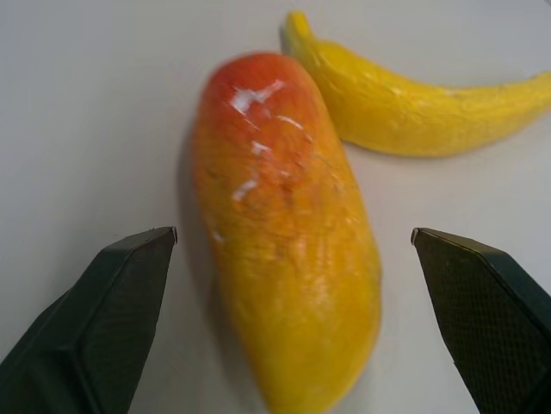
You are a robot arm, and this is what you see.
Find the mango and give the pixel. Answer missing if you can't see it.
column 288, row 241
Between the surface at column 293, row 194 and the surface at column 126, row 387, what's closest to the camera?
the surface at column 126, row 387
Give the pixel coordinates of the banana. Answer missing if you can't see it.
column 405, row 103
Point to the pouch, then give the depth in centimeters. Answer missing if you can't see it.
missing
